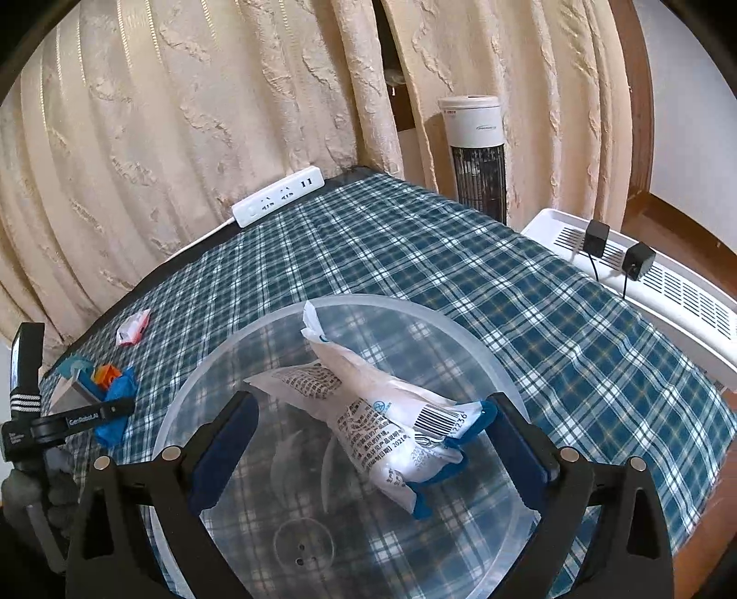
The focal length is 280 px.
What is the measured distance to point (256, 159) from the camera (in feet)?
1.487

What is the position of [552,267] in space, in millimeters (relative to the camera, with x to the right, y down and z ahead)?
(155, -37, 202)

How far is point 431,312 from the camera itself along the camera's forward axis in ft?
0.546

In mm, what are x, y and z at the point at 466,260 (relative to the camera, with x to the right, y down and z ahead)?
(87, -46, 240)

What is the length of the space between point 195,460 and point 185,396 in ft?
0.462

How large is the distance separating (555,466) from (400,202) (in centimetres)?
35.5

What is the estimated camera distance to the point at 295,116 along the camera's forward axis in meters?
0.414

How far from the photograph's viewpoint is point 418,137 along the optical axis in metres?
0.489

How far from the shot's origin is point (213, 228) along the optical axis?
502mm

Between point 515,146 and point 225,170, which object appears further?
point 515,146

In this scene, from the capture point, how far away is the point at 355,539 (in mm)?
111

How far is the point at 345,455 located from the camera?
14.8 centimetres

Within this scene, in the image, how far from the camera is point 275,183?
1.604 ft

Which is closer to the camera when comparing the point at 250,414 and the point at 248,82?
the point at 250,414

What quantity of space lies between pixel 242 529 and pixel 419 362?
0.159 m

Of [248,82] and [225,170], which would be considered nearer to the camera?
[248,82]

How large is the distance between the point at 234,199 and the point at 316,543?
0.562 meters
